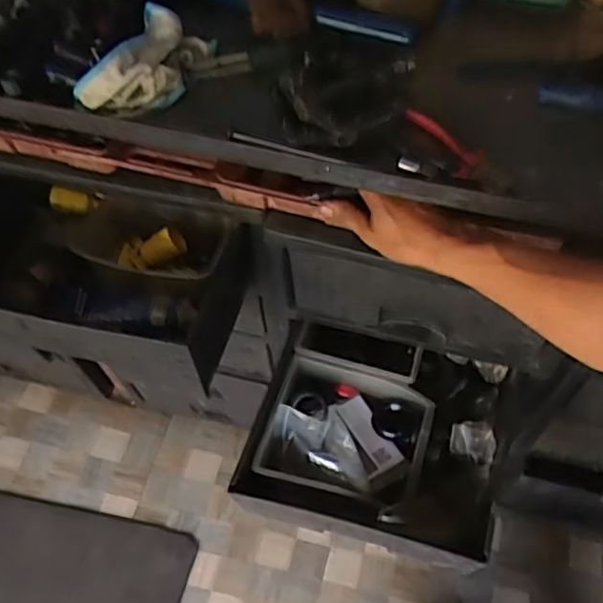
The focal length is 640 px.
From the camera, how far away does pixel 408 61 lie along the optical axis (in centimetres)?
64.1

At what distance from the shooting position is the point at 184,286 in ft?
2.50

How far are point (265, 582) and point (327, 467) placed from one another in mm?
551

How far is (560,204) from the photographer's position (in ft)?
1.87

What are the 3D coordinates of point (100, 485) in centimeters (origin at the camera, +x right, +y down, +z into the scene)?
(-41.1, 38.1, 134.4)

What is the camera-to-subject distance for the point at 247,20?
70.2 cm

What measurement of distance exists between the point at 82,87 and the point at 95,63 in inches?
1.01

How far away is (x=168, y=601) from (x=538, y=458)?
73.9cm

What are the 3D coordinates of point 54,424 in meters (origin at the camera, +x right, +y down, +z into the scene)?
(-0.528, 0.269, 1.428)

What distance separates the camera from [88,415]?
1.43 metres

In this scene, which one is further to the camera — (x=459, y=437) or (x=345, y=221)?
(x=459, y=437)

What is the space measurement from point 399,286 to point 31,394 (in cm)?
104.3

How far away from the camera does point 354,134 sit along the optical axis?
0.58 metres

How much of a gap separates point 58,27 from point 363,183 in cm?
34.1

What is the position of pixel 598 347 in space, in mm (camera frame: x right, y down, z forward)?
(229, 35, 474)

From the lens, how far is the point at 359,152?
611mm

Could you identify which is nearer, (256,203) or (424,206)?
(424,206)

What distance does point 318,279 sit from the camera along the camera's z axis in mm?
765

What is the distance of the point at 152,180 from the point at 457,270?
0.35 meters

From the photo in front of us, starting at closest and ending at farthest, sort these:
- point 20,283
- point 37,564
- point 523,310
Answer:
point 523,310, point 20,283, point 37,564

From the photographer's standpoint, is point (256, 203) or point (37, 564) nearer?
point (256, 203)

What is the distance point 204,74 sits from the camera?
659 mm

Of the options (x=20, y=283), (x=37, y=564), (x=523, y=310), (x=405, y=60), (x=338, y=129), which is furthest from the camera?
(x=37, y=564)
